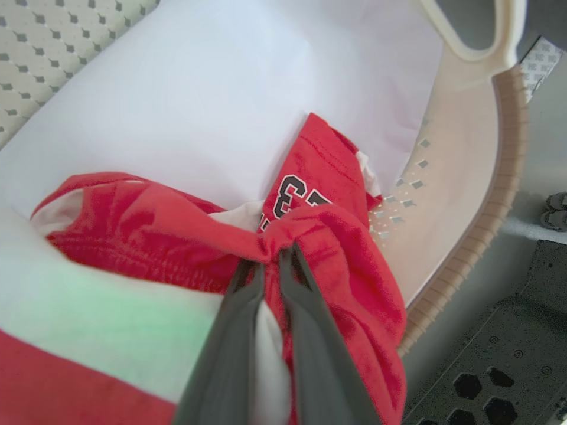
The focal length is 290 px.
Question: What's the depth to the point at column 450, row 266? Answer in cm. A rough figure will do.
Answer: 13cm or so.

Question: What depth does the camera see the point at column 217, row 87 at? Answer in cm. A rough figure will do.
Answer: The camera is 19cm from the point at column 217, row 87.

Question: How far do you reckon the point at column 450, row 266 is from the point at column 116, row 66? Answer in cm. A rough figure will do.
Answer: ~22cm

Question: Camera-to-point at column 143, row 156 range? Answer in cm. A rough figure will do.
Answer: It's roughly 19cm from the lens.

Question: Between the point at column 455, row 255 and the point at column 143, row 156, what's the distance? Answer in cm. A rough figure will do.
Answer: 19cm

